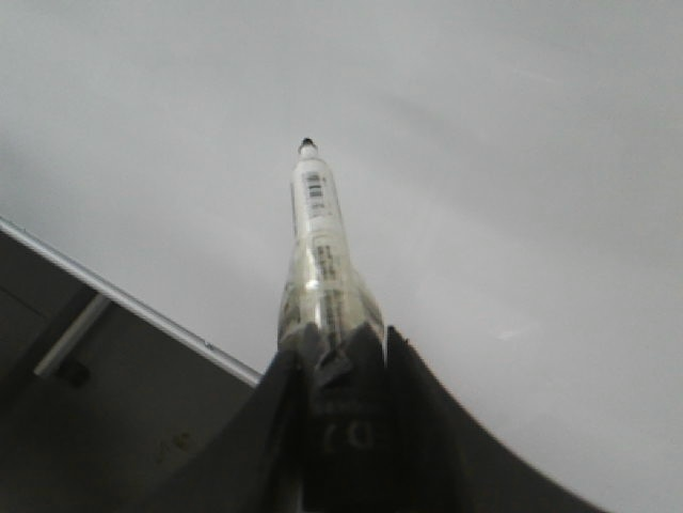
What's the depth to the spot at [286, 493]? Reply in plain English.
I'd say 0.065 m.

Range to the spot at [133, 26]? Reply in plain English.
Its depth is about 0.362 m.

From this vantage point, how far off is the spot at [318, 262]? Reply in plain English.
Maybe 0.149 m.

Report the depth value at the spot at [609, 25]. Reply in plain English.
The spot at [609, 25] sits about 0.238 m away.

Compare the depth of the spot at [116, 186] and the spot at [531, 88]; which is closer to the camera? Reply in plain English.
The spot at [531, 88] is the nearer one.

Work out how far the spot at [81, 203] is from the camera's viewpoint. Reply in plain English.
0.472 m from the camera.

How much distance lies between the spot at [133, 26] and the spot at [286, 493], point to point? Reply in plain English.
They're about 0.375 m apart.

